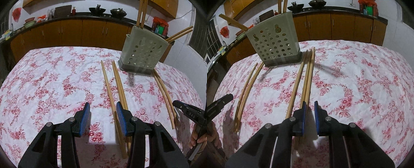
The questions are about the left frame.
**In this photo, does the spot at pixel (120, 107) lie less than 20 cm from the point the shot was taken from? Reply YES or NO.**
YES

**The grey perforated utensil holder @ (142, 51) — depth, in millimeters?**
195 mm, roughly.

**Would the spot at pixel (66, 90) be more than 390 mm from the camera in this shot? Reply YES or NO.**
NO

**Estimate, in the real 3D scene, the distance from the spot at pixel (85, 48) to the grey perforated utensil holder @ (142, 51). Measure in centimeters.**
My estimate is 23.1 cm.

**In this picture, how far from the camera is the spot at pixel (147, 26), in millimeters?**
It's roughly 1353 mm from the lens.

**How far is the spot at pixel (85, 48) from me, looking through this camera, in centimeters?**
It's 31.3 cm away.

